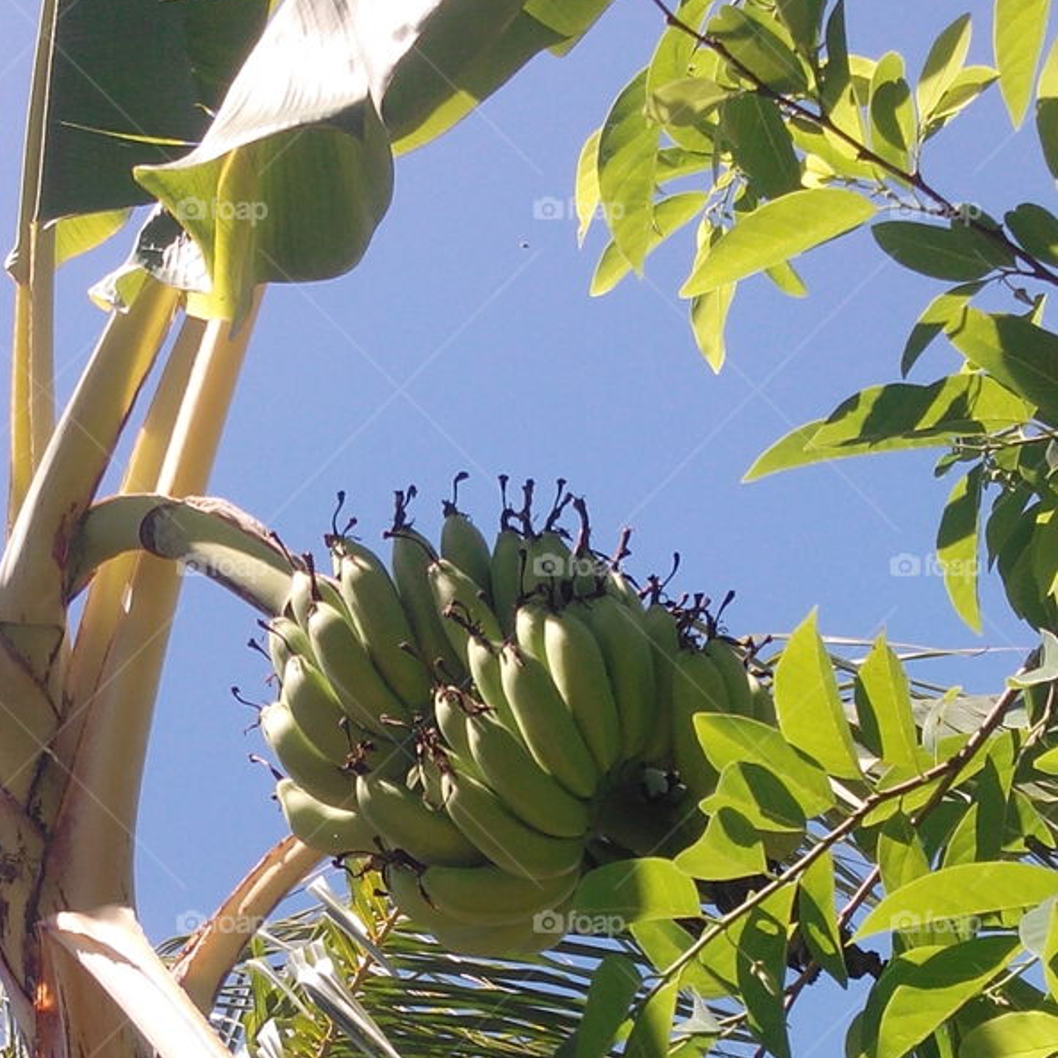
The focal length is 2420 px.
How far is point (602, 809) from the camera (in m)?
1.892
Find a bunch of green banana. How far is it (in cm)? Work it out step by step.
Position in the image: (495, 721)
Opposite edges: (272, 703), (769, 718)
Span in pixels = sqrt((769 - 272)**2 + (718 - 703)**2) = 497 px
Real span ~ 39.1 cm
Distance = focal length * real span / span in pixels = 2420 * 39.1 / 497 = 190.4 cm
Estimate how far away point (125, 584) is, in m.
2.585
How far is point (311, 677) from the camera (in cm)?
197.7
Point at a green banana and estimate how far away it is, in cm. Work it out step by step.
Position in the image: (543, 710)
Opposite edges: (518, 612), (578, 794)
Span in pixels = sqrt((578 - 518)**2 + (794 - 612)**2) = 192 px
Real span ~ 14.5 cm
Distance = focal length * real span / span in pixels = 2420 * 14.5 / 192 = 182.8 cm
